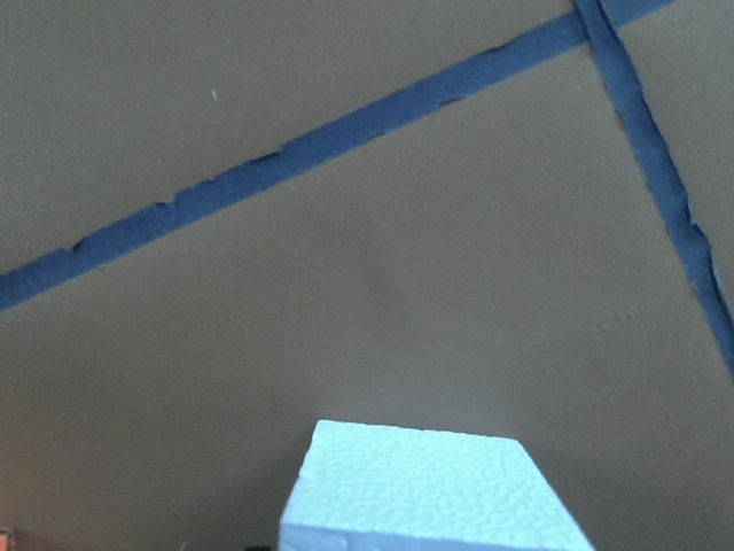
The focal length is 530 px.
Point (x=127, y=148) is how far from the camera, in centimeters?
15.7 centimeters.
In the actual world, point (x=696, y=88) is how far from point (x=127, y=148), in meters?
0.166 meters.
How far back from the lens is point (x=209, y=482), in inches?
6.3 inches.
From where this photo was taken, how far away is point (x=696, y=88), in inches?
6.0 inches.
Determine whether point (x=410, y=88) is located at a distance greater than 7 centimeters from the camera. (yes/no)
Yes.
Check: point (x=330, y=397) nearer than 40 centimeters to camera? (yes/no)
Yes.
